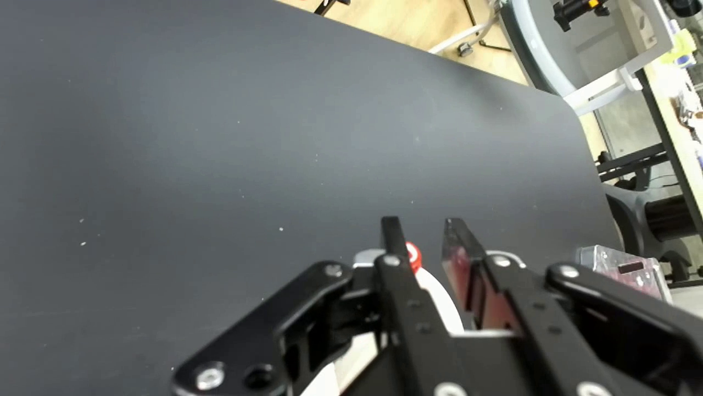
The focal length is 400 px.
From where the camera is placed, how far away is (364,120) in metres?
0.382

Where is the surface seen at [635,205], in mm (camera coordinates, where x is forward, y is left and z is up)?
(2143, -1499, -32)

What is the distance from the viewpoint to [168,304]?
9.31 inches

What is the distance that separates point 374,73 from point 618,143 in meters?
3.276

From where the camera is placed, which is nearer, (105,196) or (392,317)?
(392,317)

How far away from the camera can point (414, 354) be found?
3.10 inches

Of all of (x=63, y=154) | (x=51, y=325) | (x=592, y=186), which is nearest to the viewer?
(x=51, y=325)

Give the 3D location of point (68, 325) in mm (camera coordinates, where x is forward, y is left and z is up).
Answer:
(207, 146, -64)

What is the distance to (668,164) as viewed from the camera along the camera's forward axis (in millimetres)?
2420

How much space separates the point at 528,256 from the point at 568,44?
135.7cm

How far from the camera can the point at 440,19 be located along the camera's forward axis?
205.9 cm

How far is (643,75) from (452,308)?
170.3 centimetres

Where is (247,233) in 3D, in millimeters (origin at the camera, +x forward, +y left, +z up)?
(279, 73, -23)

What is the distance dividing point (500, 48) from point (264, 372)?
2.570 metres

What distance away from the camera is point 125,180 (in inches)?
9.58

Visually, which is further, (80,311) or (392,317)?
(80,311)

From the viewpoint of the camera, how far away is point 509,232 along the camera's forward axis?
18.46 inches

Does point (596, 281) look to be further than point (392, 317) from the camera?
Yes

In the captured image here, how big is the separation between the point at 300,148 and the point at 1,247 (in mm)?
194

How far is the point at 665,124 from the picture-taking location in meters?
1.425

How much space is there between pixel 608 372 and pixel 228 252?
0.758 feet

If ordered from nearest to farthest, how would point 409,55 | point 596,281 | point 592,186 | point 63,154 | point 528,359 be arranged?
point 528,359
point 596,281
point 63,154
point 409,55
point 592,186

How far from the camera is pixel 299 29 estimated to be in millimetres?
366
